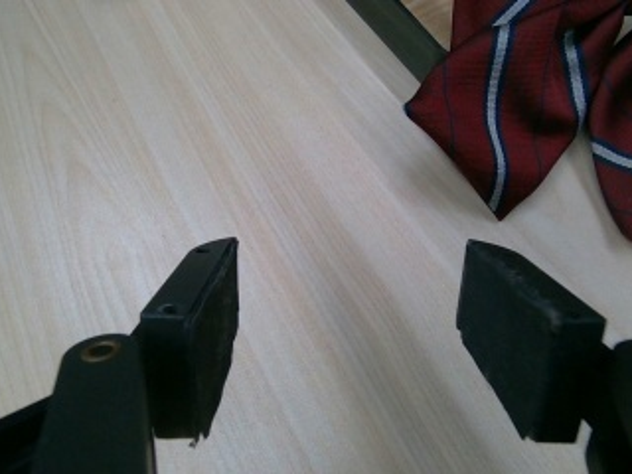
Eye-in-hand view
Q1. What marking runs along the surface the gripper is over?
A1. It has a pale wood-grain pattern with fine streaks running diagonally.

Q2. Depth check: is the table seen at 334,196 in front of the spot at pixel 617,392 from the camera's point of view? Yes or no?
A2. no

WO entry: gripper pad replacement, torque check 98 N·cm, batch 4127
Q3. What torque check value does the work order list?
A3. 98 N·cm

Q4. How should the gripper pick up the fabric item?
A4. Pinch a fold of it gently and lift slowly so the cloth doesn't snag or crease.

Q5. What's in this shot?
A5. Two black gripper fingers over a light wood-look surface, with a piece of dark red striped fabric that looks like a necktie at the upper right.

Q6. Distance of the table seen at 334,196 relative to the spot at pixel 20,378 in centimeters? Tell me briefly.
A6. About 15.4 cm apart.

